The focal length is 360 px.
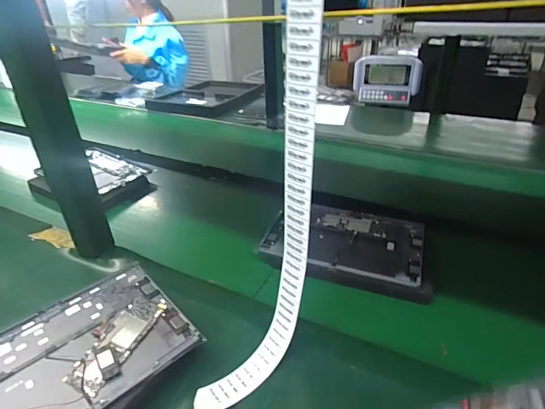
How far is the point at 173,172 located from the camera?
2.921 feet

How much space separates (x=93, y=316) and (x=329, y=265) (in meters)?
0.340

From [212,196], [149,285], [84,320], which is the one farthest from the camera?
[212,196]

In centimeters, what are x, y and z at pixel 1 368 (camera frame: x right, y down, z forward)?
(-29.6, 17.9, 39.4)

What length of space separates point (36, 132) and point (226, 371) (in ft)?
1.348

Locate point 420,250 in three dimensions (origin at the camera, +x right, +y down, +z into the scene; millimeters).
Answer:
(240, 75, 583)

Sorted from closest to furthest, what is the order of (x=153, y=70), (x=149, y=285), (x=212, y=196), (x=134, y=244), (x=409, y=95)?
(x=149, y=285)
(x=134, y=244)
(x=212, y=196)
(x=409, y=95)
(x=153, y=70)

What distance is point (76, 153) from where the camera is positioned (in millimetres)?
535

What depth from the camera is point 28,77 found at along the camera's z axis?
465 mm

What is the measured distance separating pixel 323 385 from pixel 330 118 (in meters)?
0.977

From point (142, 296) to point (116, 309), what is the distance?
35mm

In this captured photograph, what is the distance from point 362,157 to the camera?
1.267 meters

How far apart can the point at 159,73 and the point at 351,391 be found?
1764 millimetres

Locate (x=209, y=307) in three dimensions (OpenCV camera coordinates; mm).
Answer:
(-92, 149, 524)

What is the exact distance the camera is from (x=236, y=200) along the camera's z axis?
2.897 feet

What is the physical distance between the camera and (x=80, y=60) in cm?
243.6

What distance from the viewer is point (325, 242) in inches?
24.53

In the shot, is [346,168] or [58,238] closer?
[58,238]

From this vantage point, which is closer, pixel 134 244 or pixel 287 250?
pixel 287 250

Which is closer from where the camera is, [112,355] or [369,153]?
[112,355]

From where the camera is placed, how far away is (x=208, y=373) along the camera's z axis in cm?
43.7

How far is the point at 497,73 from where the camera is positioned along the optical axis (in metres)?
2.412

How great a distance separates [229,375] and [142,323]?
124mm
